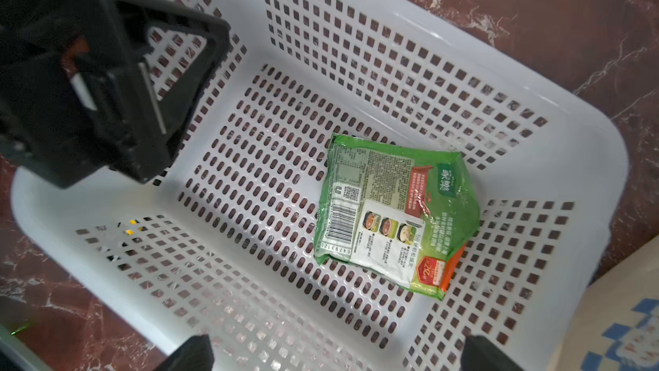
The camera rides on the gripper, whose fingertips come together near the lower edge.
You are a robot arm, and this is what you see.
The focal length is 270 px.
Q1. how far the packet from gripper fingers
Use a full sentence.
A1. The separation between the fingertips and the packet measures 18.3 centimetres.

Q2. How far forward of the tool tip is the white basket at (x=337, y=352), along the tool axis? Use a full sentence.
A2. The fingertips would come level with the white basket after a forward move of 9.1 centimetres.

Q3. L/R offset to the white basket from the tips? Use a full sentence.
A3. For the fingers to line up with the white basket, the hand should shift 0.1 centimetres to the right.

